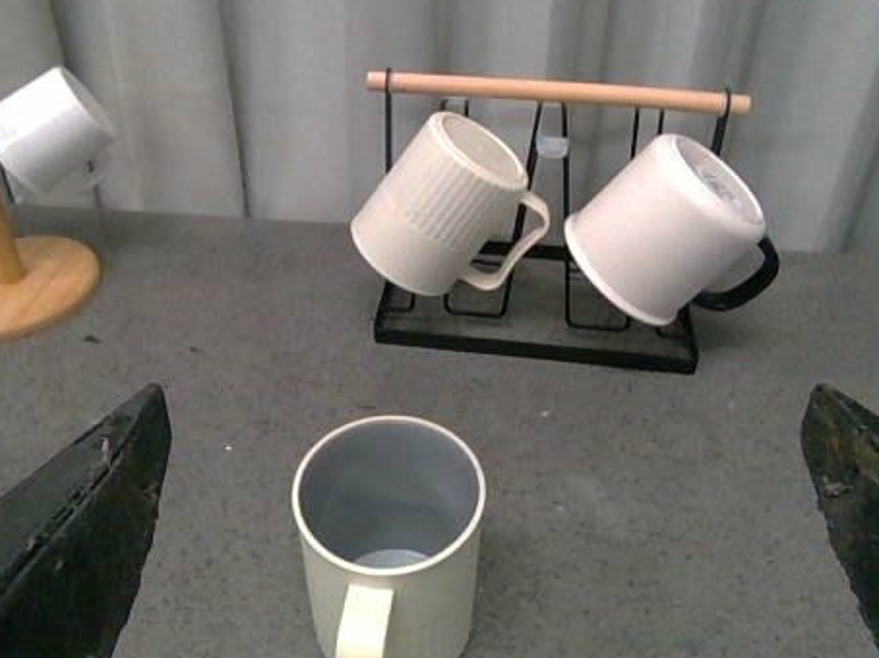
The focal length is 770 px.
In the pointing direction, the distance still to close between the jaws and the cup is 191 mm.
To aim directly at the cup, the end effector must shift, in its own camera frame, down.
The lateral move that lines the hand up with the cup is 19 mm to the left.
